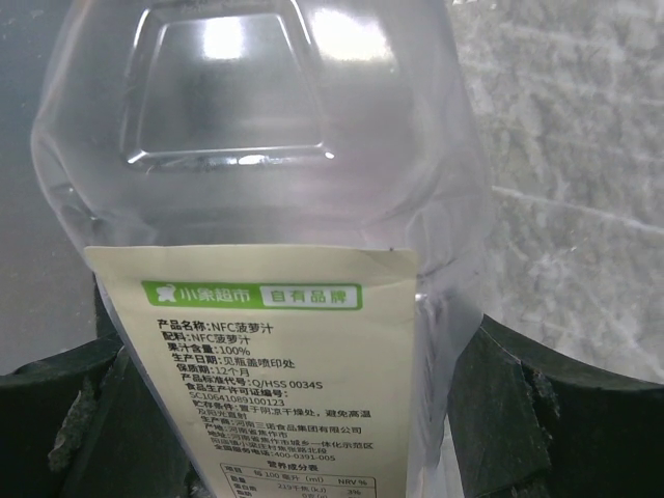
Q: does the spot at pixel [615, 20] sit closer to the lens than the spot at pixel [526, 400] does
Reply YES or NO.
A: NO
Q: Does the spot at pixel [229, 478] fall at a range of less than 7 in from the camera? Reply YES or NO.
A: YES
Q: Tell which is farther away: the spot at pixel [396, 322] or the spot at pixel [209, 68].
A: the spot at pixel [209, 68]
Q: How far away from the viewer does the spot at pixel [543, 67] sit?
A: about 10.2 in
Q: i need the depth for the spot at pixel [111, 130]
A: about 12.1 in
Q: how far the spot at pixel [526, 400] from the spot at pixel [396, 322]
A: about 1.1 in
